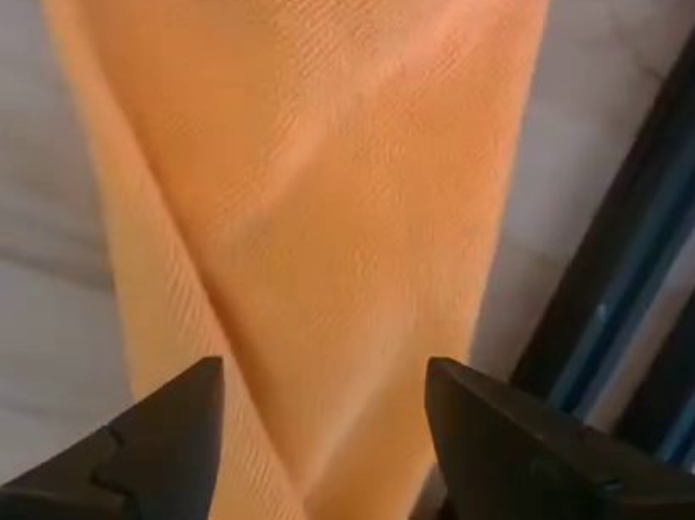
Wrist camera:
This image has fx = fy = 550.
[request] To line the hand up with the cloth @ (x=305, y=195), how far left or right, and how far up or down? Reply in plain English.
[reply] Adjust 0.1cm to the left and 2.2cm up.
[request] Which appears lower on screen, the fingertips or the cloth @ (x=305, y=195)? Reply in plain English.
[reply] In the image, the fingertips appear lower than the cloth @ (x=305, y=195).
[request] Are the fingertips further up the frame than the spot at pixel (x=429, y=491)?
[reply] Yes.
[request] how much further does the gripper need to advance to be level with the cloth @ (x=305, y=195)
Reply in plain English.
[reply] Something like 6.9cm.
